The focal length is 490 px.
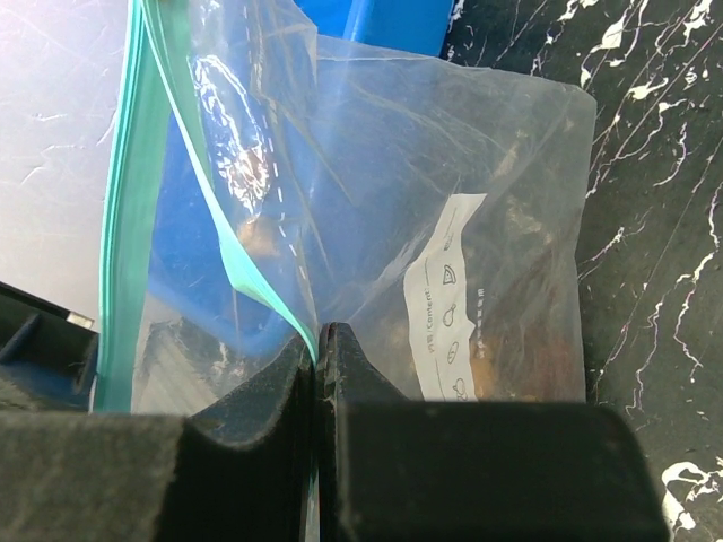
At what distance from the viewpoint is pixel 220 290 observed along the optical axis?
0.276 meters

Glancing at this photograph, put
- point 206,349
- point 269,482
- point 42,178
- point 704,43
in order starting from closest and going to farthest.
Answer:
point 269,482, point 206,349, point 704,43, point 42,178

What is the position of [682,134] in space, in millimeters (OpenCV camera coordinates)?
(193, -82, 299)

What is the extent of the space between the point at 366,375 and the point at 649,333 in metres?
0.259

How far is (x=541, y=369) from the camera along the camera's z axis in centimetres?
23.1

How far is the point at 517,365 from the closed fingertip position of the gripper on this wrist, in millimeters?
121

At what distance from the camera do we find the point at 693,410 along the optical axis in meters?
0.275

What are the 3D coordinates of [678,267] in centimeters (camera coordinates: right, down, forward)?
(18.6, -0.2, 29.0)

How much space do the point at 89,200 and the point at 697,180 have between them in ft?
1.995

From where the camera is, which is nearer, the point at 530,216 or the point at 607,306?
the point at 530,216

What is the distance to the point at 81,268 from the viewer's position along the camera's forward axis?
613mm

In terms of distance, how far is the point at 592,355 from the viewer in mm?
315

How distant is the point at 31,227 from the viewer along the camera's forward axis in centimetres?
55.7

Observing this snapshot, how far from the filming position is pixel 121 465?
0.101 feet

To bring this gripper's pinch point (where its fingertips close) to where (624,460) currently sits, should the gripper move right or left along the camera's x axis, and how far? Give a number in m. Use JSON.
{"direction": "right", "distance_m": 0.030}

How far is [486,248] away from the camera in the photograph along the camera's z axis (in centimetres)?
23.2

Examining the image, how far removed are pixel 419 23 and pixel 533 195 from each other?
0.718ft

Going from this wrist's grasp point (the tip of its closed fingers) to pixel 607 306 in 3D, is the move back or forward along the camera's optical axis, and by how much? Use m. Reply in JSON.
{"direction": "forward", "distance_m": 0.164}

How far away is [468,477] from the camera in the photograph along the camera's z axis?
31 millimetres

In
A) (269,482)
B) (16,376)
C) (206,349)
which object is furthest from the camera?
(206,349)

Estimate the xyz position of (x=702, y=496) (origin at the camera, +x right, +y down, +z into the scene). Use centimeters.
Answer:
(18.4, 12.2, 26.7)

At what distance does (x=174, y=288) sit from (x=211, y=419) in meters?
0.213

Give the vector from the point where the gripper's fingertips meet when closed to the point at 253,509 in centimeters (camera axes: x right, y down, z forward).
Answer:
(0.0, 0.8, -9.5)

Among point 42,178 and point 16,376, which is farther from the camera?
point 42,178

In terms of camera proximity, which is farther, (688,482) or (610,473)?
(688,482)

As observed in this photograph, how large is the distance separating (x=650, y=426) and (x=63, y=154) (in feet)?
2.024

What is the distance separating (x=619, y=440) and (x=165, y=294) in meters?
0.269
